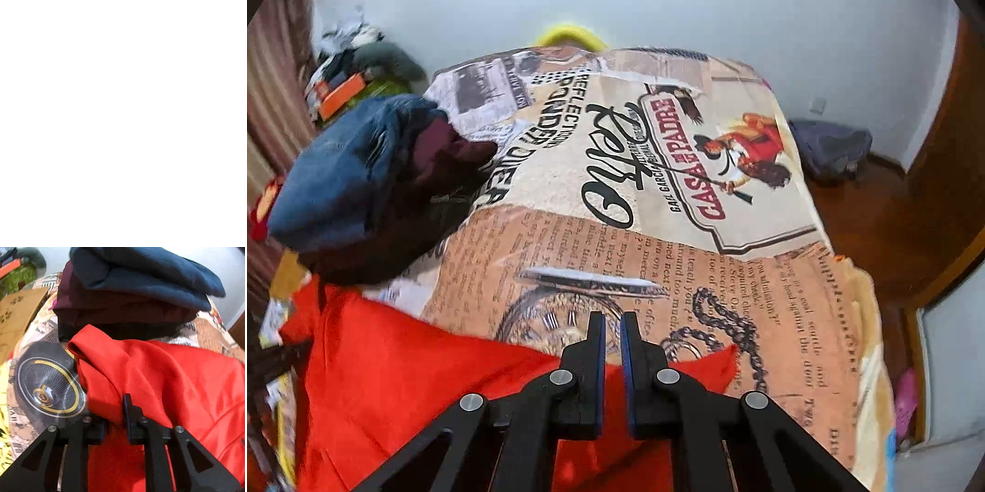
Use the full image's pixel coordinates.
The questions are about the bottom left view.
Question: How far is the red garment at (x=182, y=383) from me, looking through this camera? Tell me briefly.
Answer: About 0.113 metres.

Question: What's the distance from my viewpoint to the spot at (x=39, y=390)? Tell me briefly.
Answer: About 0.112 metres.

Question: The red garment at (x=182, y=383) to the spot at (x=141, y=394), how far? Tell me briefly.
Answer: That's roughly 0.048 metres.

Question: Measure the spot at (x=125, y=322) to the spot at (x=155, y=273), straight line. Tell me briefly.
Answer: 0.083 metres or so.

